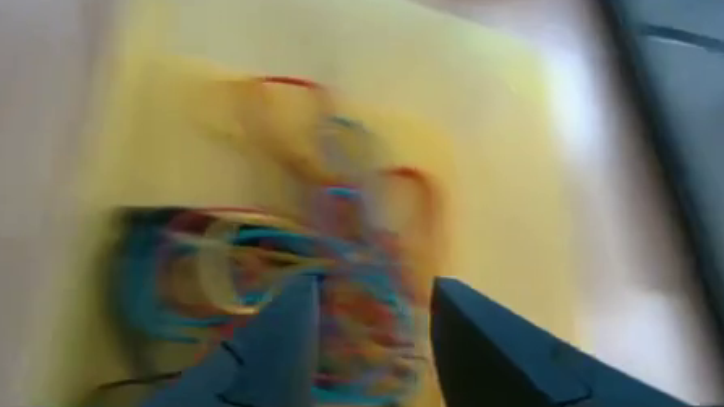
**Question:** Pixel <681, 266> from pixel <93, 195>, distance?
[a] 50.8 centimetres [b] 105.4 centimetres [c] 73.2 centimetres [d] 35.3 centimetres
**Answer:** d

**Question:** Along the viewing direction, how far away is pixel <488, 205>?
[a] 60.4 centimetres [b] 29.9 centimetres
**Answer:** b

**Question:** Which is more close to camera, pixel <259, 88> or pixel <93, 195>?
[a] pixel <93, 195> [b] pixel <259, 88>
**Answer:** a

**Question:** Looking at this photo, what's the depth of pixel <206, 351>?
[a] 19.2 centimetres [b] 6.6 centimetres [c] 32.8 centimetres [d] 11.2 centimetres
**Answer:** a

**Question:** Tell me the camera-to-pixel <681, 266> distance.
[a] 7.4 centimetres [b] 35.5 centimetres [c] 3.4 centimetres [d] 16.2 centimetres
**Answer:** b

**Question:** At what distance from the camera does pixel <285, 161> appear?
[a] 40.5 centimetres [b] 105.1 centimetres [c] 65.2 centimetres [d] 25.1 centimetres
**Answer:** d

